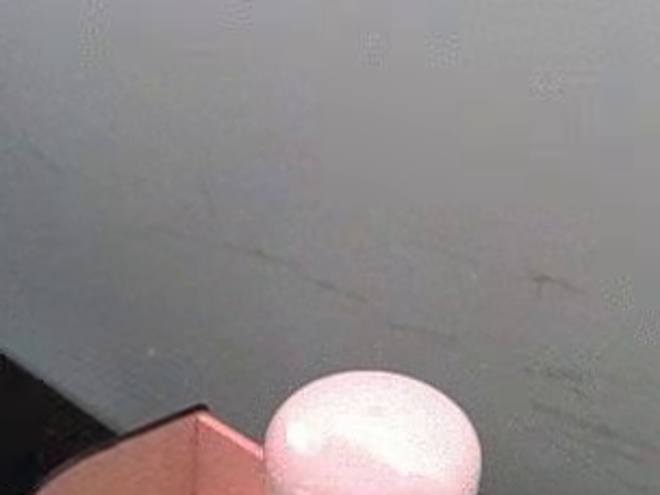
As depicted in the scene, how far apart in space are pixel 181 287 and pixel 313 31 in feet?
0.649

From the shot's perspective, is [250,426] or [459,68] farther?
[250,426]

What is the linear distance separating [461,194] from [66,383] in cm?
41.5

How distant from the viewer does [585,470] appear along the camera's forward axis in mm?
379

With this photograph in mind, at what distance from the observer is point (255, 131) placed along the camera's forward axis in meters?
0.471

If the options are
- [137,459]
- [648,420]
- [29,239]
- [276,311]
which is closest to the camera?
[648,420]

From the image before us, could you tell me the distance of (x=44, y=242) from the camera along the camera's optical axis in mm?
646

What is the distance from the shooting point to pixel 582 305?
0.363m

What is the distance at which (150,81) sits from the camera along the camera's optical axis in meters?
0.519

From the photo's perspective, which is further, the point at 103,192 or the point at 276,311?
the point at 103,192

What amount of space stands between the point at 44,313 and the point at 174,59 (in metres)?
0.272

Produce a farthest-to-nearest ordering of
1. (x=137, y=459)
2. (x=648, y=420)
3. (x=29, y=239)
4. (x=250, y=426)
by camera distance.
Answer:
(x=29, y=239) → (x=250, y=426) → (x=137, y=459) → (x=648, y=420)

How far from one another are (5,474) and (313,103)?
1.104ft

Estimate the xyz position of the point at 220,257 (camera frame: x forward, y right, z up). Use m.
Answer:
(0.513, -0.066, -0.006)

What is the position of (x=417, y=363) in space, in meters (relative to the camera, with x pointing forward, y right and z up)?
(0.430, 0.044, -0.059)

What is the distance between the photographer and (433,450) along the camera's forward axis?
5.04 inches

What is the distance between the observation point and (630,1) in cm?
32.4

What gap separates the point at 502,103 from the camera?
14.48 inches

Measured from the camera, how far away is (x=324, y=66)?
16.84 inches

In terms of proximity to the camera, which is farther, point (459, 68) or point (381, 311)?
point (381, 311)

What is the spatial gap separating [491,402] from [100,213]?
31.3cm

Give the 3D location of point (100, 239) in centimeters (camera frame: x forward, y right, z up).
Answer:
(59.5, -16.0, 0.5)

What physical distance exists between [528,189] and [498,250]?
3.2cm
